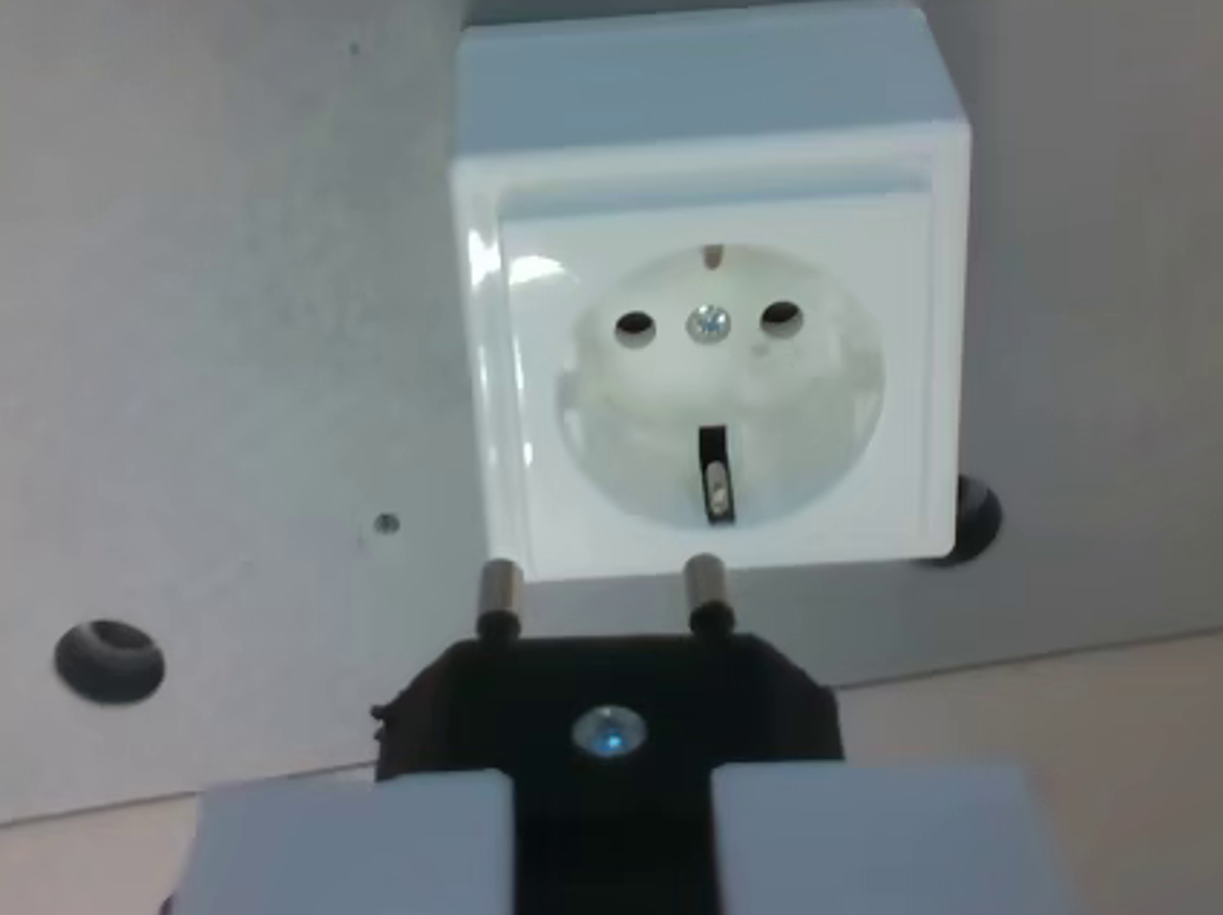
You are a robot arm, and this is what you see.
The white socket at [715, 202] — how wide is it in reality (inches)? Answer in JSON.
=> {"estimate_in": 2.4}
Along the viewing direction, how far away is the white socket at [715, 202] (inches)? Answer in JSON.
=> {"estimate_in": 8.1}
